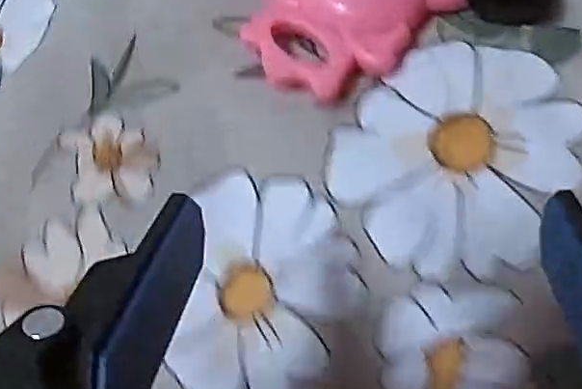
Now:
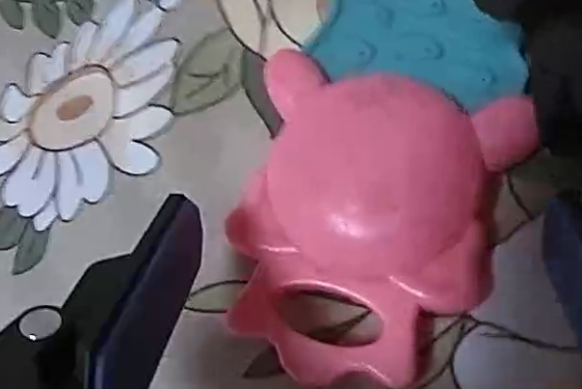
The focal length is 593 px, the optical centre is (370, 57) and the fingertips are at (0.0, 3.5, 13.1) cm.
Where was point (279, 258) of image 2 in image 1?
[286, 5]
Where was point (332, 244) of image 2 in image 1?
[319, 8]
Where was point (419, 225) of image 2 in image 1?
[372, 15]
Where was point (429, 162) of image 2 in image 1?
out of view
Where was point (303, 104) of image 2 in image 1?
out of view
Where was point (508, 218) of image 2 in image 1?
[428, 38]
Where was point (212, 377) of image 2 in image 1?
[211, 70]
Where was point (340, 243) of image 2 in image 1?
[324, 9]
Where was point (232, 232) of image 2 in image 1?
out of view
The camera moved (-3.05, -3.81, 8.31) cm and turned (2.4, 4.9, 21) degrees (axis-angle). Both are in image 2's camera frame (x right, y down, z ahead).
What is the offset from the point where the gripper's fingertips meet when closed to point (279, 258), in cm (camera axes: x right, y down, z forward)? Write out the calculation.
Match in image 1: (286, 5)
Lens distortion: small
Corrected for the turn = (286, 5) rotated by (-2.4, -4.9, -21) degrees = (226, 72)
Parallax in y = 72 - 258 = -186 px
Pixels from centre = 72 - 57 = 15 px
Depth = (focal length * move down - pixels from centre * move ahead) / parallax = (593 * (-3.81) - 15 * 8.31) / (-186) = (-2259.33 - 124.65) / (-186) = -2383.98 / (-186) = 12.8 cm
Right of the camera: about -2.1 cm
Down from the camera: about 4.5 cm
From the fingertips = (right, down, depth) - fingertips = (-2.1, 4.5, 12.8) - (0.0, 3.5, 13.1) = (-2.1, 1.0, -0.3) cm
Is that point where the fingertips would close? maybe
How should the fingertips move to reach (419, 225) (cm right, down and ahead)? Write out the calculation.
Match in image 1: (372, 15)
Lens distortion: small
Corrected for the turn = (372, 15) rotated by (-2.4, -4.9, -21) degrees = (312, 51)
Parallax in y = 51 - 225 = -174 px
Pixels from centre = 51 - 57 = -6 px
Depth = (focal length * move down - pixels from centre * move ahead) / parallax = (593 * (-3.81) - (-6) * 8.31) / (-174) = (-2259.33 - (-49.86)) / (-174) = -2209.47 / (-174) = 12.7 cm
Right of the camera = (x - centre x) * depth / focal length = (419 - 370) * 12.7 / 593 = 1.0 cm
Down from the camera = (y - centre y) * depth / focal length = (225 - 57) * 12.7 / 593 = 3.6 cm
From the fingertips = (right, down, depth) - fingertips = (1.0, 3.6, 12.7) - (0.0, 3.5, 13.1) = (1.0, 0.1, -0.4) cm
Is that point where the fingertips would close? yes
